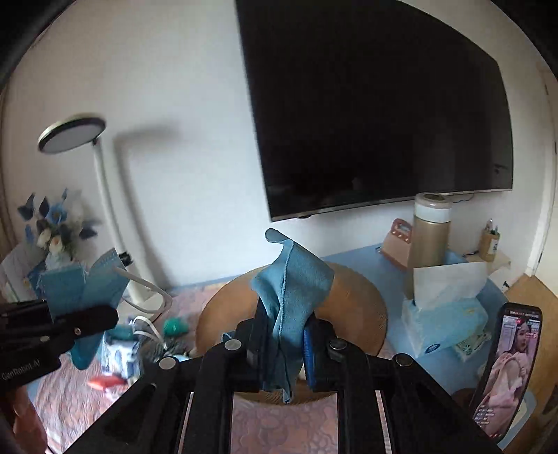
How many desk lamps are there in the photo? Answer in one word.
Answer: One
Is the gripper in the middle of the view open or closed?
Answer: Closed, pinching a cloth
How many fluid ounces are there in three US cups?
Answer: There are 24 US fluid ounces in three US cups.
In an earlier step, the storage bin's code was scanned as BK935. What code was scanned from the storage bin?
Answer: The storage bin's code was BK935.
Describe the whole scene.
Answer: A dark gripper holds a blue cloth over a table with a patterned cover and a round brown tray. A lamp and assorted small items are on the left, where another dark gripper holds more blue cloth, and a bottle, a tissue box and a phone are on the right. A large black screen is on the white wall behind.
What's the camera depth reading for the point at (x=203, y=360)? Use centimetres. Reply in plain English.
Answer: Estimated at 7 centimetres.
